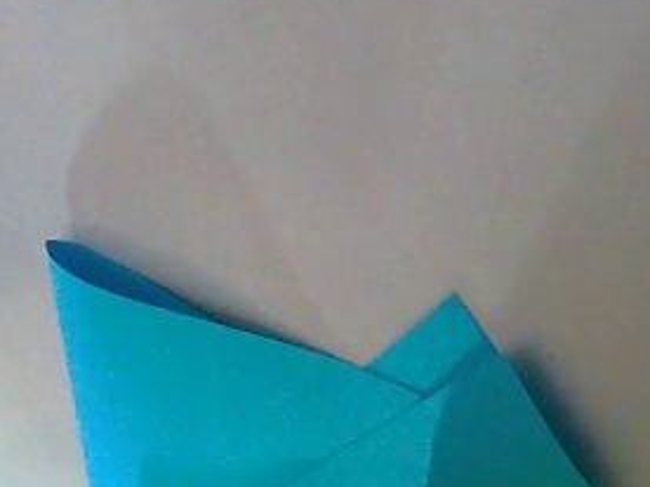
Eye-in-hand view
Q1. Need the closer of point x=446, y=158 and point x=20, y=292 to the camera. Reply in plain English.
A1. Point x=446, y=158 is closer.

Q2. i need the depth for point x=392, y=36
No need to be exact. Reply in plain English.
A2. The depth is 7 cm.

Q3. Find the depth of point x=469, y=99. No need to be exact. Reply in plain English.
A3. I'd estimate 7 cm.

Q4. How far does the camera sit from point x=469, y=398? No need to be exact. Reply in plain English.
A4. Estimated at 8 cm.

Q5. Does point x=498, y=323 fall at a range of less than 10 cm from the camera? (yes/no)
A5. yes

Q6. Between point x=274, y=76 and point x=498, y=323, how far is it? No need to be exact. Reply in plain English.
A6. I get 3 cm.

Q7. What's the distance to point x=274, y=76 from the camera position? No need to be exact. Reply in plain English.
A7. Its depth is about 9 cm.

